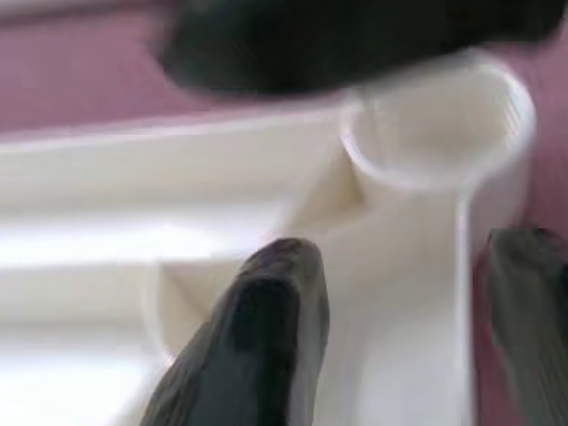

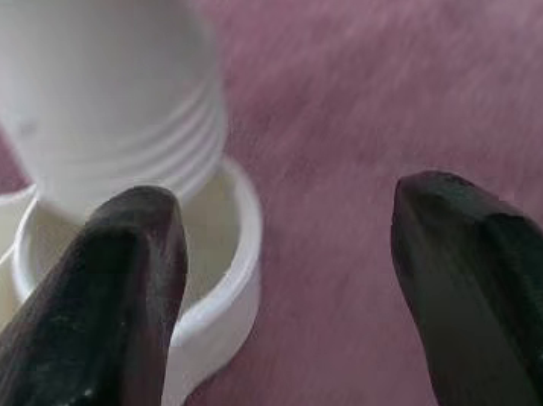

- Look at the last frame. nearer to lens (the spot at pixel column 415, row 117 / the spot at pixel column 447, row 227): spot at pixel column 447, row 227
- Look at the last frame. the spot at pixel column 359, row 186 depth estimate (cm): 24.2
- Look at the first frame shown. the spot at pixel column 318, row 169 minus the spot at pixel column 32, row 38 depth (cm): -18.4
